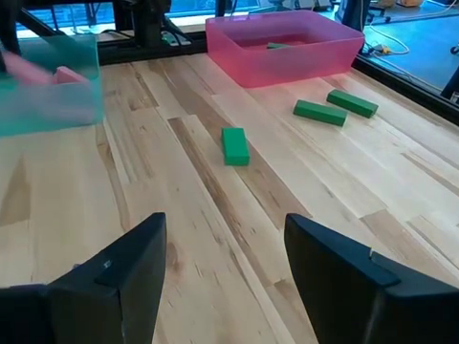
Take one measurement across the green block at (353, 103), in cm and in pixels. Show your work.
Real span ≈ 7.3 cm
Edges: (329, 94), (374, 112)
Span in the image = √((374 - 329)² + (112 - 94)²) = 48 px
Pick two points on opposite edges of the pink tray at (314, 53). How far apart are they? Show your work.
Real span ≈ 28.4 cm
Edges: (209, 54), (363, 40)
Span in the image = √((363 - 209)² + (54 - 40)²) = 155 px
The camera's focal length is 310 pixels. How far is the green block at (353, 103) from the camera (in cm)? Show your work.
Distance = focal length · real span / span in the image = 310 · 7.3 / 48 = 47.1 cm
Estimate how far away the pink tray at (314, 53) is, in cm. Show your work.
Distance = focal length · real span / span in the image = 310 · 28.4 / 155 = 56.8 cm
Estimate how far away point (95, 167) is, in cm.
36.9
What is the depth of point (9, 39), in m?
0.436
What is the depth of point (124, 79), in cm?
54.3
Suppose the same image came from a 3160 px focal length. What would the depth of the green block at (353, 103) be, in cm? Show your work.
Distance = focal length · real span / span in the image = 3160 · 7.3 / 48 = 480.6 cm
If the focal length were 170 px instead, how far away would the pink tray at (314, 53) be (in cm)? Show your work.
Distance = focal length · real span / span in the image = 170 · 28.4 / 155 = 31.1 cm
